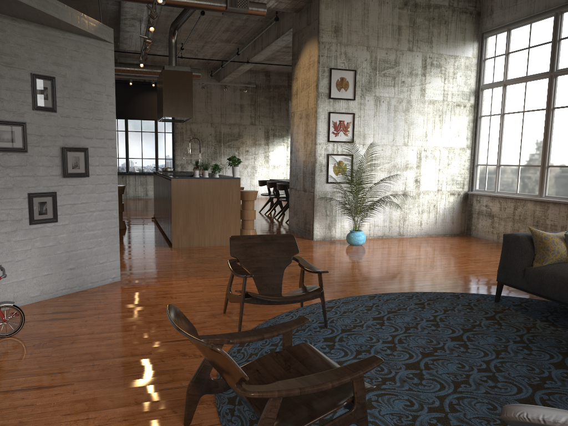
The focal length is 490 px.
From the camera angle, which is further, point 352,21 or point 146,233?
point 146,233

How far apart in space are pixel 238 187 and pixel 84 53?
3.90 m

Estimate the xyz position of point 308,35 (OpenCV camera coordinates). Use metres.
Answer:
(0.48, -3.87, 9.86)

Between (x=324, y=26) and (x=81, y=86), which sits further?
(x=324, y=26)

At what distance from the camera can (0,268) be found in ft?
14.3

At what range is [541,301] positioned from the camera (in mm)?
5753

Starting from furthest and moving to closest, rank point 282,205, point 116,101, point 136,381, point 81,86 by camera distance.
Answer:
1. point 116,101
2. point 282,205
3. point 81,86
4. point 136,381

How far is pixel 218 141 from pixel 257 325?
53.3 ft

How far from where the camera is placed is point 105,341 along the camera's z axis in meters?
4.26

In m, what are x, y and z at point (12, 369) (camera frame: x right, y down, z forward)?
(-2.02, 1.05, 3.66)

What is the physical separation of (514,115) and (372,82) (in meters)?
2.88

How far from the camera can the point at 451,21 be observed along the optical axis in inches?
403

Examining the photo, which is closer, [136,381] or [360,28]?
[136,381]

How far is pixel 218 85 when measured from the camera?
1985cm

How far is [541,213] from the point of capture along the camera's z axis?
9.09 meters

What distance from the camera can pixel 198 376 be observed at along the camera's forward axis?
9.43 feet

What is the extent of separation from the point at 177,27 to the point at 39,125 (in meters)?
6.74

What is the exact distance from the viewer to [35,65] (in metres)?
5.15

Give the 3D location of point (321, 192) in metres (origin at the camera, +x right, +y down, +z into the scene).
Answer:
(0.75, -0.72, 9.81)

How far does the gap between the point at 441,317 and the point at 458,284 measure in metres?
1.58

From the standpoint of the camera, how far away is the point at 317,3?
30.8 ft

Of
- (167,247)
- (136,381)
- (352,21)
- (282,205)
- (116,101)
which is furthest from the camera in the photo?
(116,101)

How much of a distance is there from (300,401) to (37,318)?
334cm
